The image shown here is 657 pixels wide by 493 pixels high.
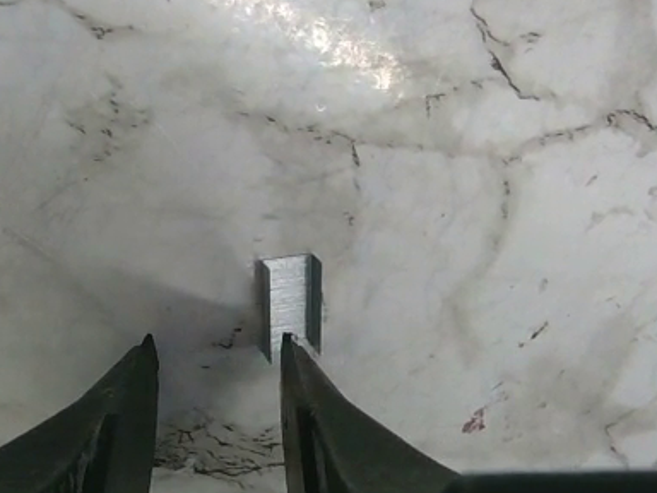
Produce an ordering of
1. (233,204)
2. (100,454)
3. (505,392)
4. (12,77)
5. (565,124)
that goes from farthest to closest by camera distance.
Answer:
1. (505,392)
2. (565,124)
3. (233,204)
4. (12,77)
5. (100,454)

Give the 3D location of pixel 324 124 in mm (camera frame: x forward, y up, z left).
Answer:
(146, 26, 1)

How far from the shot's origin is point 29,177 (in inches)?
4.94

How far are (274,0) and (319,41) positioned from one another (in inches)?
0.49

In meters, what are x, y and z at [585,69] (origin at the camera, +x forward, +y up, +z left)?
(0.167, 0.041, -0.060)

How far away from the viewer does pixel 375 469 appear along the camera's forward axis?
0.266ft

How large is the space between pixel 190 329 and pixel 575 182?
0.338 ft

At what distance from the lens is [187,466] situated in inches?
6.38

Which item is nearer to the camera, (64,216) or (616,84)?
(64,216)

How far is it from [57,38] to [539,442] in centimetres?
17.3

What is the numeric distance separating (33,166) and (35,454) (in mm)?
63

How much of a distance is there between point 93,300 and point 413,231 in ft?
0.249

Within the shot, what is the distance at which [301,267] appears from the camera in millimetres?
156

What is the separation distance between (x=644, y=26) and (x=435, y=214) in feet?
0.216

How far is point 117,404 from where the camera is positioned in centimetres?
10.3

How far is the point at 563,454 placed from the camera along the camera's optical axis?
0.702 feet

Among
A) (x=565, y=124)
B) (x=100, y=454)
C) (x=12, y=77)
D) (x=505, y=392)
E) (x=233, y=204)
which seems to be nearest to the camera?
(x=100, y=454)

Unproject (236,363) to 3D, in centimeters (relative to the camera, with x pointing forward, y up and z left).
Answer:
(15.8, -2.8, 2.2)

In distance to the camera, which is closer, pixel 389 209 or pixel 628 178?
pixel 389 209

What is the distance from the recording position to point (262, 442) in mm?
168

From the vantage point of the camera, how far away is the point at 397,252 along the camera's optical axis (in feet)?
0.540

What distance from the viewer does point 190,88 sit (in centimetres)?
13.2

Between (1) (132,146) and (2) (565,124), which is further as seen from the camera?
(2) (565,124)
